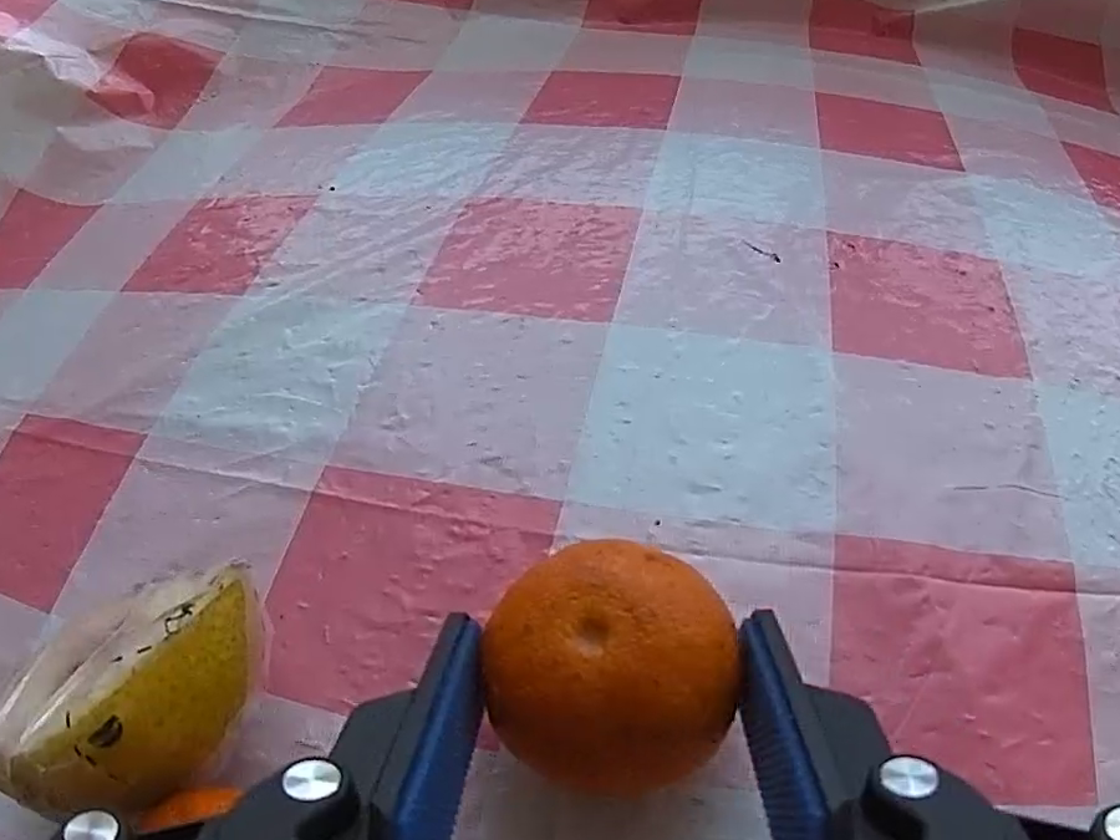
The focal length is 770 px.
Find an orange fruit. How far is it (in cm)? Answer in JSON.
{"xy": [606, 652], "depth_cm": 10.4}
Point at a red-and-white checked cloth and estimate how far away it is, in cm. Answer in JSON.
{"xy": [876, 187], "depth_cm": 24.1}
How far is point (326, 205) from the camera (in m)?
0.24
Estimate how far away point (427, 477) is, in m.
0.17
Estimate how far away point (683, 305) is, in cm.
20.1
